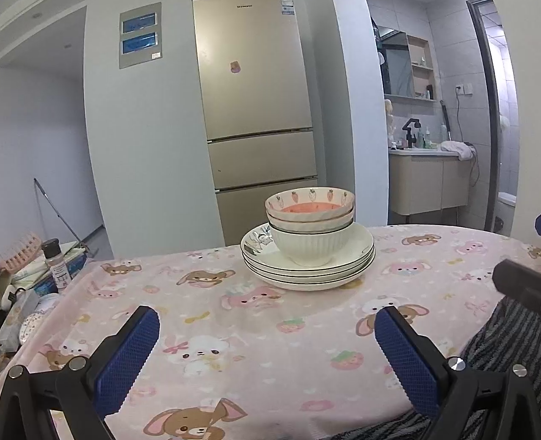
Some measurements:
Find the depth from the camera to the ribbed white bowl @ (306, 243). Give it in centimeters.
32.4 cm.
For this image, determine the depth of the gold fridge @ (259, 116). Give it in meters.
1.191 m.
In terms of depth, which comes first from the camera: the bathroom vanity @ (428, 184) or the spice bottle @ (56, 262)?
The spice bottle.
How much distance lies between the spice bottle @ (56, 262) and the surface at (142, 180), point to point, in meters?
1.456 m.
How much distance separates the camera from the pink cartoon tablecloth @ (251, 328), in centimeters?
28.1 cm.
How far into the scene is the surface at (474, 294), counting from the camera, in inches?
10.4 in.
